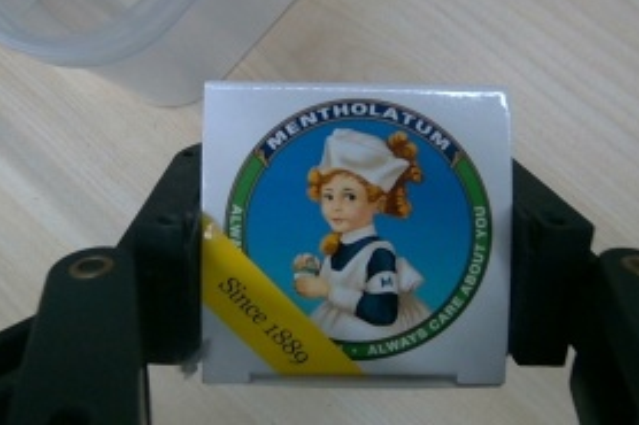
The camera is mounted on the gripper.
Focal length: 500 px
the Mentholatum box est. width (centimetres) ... 4.8
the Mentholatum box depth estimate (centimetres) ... 7.8
